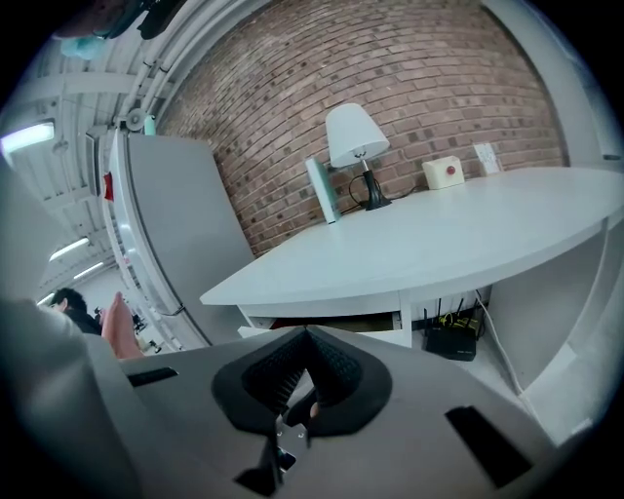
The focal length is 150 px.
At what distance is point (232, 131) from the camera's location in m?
0.621

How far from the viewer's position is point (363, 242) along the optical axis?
7.39 inches

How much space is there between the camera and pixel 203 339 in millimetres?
433

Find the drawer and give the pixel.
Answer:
[337,323]

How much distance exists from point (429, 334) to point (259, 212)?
1.069 meters

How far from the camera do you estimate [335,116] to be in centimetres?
34.1

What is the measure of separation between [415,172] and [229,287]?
698 millimetres

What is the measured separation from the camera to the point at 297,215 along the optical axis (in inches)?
27.40

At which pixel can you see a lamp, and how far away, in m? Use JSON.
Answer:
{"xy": [352, 145], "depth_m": 0.339}

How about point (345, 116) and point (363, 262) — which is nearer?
point (363, 262)

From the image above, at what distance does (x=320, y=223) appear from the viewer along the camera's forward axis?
2.072 ft

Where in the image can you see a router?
(449, 341)

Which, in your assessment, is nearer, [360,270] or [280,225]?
[360,270]

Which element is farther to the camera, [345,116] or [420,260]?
[345,116]

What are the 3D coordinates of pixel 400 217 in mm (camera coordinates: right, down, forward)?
(156, -60, 232)

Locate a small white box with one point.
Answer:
[444, 172]

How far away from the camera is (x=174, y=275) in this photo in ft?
1.340

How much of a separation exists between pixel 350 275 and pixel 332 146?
438mm

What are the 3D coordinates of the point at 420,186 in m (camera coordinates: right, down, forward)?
(0.429, -0.256, 0.471)

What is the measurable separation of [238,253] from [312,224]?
40.1cm

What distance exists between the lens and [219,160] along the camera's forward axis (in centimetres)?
71.4
